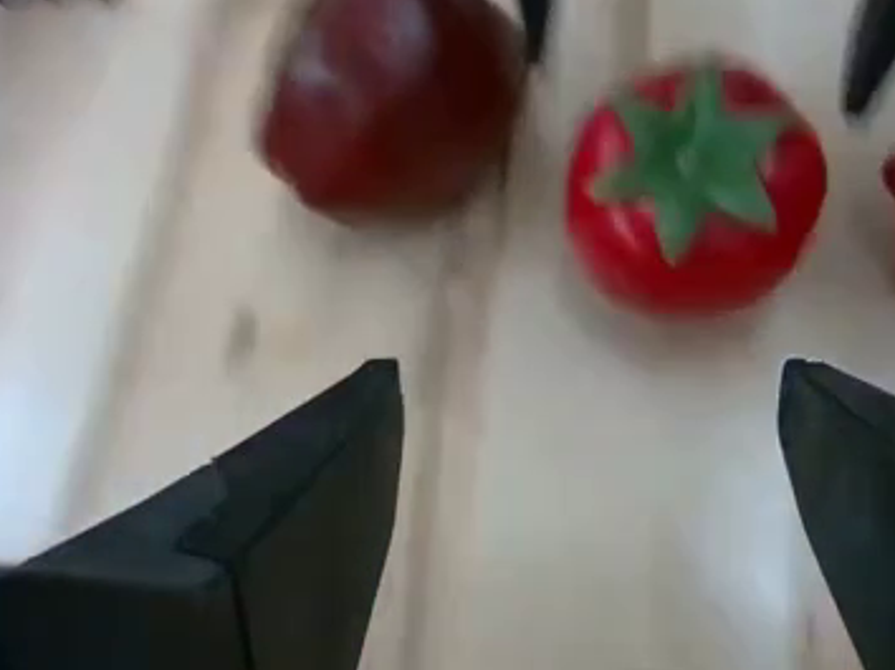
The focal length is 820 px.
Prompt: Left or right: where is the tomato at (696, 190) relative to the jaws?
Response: right

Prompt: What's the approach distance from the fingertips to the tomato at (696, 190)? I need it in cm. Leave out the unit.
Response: 9.1

